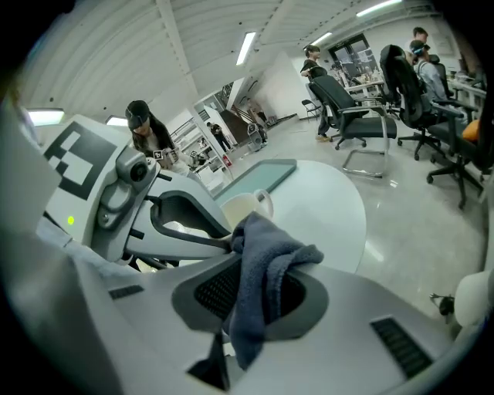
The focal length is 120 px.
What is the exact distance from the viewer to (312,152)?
69.21 inches

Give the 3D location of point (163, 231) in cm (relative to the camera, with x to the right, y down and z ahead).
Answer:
(-7.6, 3.1, 8.6)

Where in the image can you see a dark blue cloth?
[262, 265]

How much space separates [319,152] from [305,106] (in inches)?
125.43

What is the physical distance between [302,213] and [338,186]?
9.2cm

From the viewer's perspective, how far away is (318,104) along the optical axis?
3054 mm

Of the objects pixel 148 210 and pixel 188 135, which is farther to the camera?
pixel 188 135

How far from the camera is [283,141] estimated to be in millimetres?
3028

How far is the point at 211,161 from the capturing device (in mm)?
3745

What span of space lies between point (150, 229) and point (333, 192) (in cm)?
26.9

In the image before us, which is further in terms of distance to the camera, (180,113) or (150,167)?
(180,113)

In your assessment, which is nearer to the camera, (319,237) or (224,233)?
(224,233)

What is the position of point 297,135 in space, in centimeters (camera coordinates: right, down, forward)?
(125.3, -165.8, 284.5)

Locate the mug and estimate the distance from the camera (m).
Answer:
[245, 206], 0.172 m

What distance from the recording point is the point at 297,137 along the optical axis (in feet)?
8.883

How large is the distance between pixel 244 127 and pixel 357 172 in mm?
4848

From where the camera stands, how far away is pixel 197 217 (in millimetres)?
122

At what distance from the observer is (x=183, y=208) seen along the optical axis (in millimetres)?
119

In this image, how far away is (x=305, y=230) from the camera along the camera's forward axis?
17.6 centimetres
